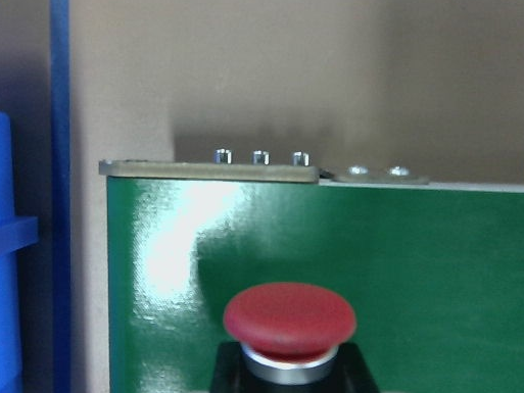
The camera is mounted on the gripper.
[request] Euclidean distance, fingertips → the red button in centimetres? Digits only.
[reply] 2.7
